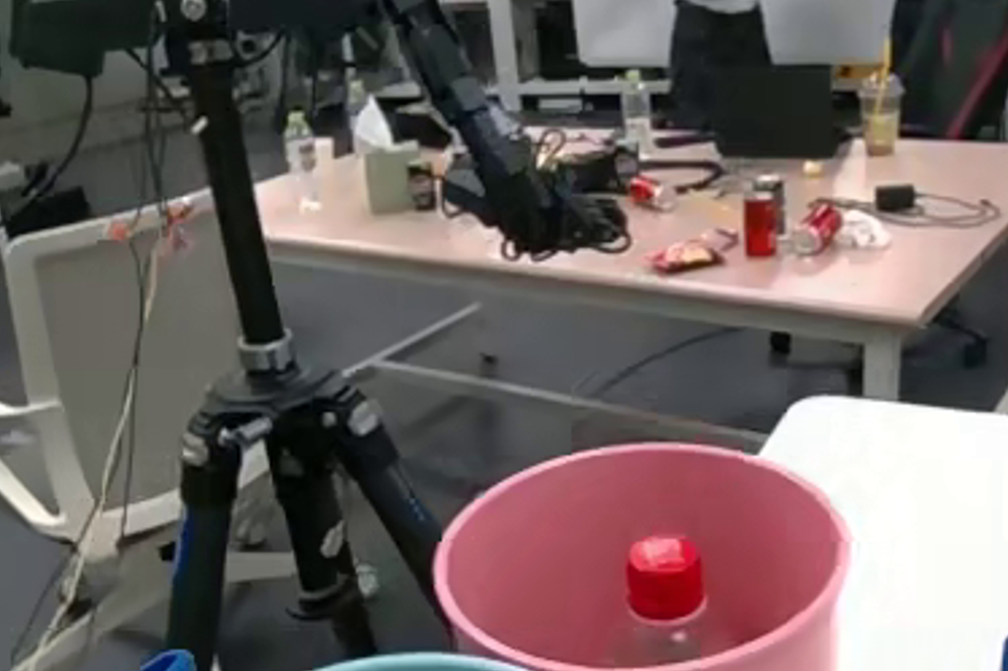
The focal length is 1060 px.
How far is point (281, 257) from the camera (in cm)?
218.0
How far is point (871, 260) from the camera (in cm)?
169.3
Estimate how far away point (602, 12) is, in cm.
648.3
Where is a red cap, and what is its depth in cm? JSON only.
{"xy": [656, 575], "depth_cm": 42.3}
